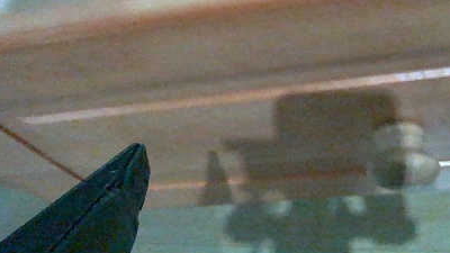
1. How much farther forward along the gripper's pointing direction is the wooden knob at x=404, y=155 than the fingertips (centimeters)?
4.1
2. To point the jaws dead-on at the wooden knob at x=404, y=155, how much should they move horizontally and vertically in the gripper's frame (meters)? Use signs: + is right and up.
(0.032, -0.033)
